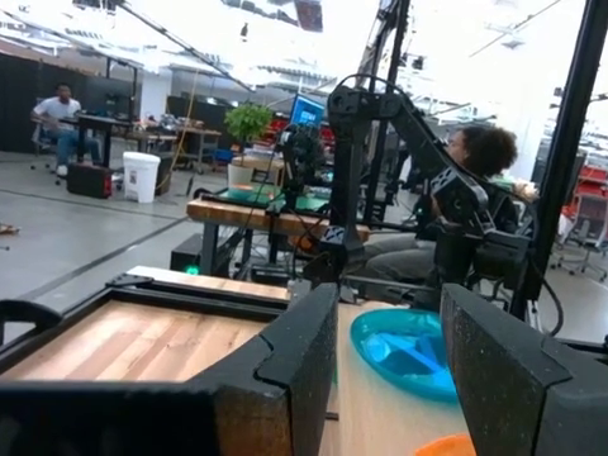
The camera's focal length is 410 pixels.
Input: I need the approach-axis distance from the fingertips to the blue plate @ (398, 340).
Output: ~24.0 centimeters
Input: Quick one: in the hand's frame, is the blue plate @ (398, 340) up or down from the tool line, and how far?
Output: 17.9 centimeters down
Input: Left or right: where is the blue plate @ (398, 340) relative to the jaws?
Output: right
